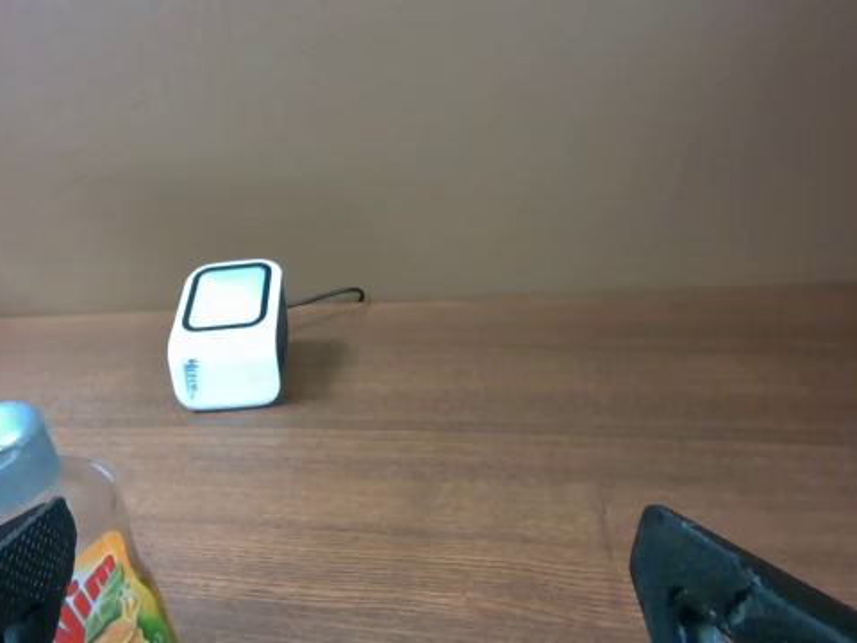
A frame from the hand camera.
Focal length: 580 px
> With respect to the gripper, is the grey-capped bottle located on the left or on the right?
left
